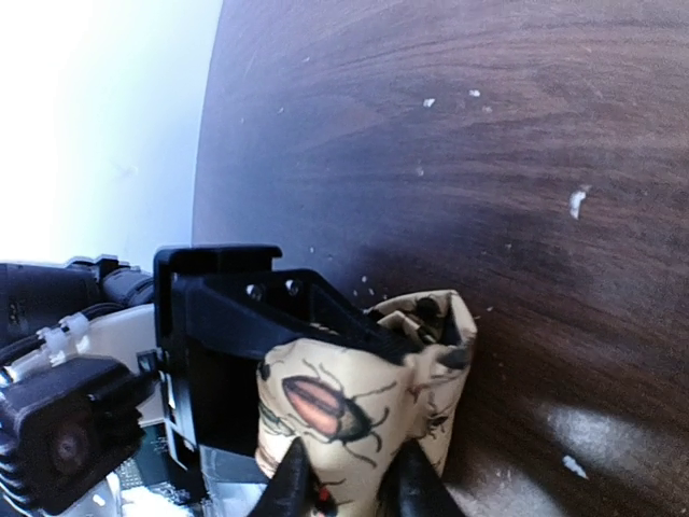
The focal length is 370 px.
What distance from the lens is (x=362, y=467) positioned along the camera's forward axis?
7.2 centimetres

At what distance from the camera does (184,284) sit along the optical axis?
0.12m

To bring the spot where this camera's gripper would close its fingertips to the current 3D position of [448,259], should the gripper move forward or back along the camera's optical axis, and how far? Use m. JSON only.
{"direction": "forward", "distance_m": 0.025}

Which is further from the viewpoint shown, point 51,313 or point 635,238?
point 51,313

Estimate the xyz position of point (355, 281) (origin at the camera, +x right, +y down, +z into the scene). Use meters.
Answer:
(0.003, 0.011, 0.166)

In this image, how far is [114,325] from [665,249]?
0.649ft

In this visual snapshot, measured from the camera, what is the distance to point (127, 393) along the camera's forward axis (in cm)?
9.8

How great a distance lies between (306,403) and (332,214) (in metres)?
0.12

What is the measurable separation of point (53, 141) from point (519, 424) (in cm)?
82.7

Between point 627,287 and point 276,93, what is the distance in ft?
0.88

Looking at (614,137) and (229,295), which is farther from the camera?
(229,295)

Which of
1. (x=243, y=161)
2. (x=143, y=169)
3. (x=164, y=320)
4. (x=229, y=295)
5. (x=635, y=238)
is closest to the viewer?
(x=635, y=238)

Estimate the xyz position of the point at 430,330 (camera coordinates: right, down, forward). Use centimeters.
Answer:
(2.5, 2.3, 10.9)

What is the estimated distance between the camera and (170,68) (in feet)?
2.03

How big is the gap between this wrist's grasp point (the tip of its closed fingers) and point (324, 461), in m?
0.02

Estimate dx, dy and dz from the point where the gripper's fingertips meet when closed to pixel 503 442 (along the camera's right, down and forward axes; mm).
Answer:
(45, 2, 2)

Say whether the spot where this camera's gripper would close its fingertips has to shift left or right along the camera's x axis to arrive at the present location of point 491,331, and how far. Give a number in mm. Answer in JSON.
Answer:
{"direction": "right", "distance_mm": 40}

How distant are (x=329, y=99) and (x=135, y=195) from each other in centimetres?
63.8

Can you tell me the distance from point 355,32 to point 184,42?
0.66 metres

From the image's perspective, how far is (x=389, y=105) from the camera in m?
0.14

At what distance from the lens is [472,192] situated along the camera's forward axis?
0.352 feet

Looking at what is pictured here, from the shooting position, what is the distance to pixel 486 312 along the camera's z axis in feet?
0.34

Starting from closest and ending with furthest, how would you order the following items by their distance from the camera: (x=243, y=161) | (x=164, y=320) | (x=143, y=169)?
(x=164, y=320), (x=243, y=161), (x=143, y=169)

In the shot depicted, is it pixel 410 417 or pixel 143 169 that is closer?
pixel 410 417

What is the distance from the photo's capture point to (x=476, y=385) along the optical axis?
105 millimetres

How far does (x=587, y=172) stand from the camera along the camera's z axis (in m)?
0.07

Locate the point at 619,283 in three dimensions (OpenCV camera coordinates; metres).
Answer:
(0.062, 0.006, 0.068)
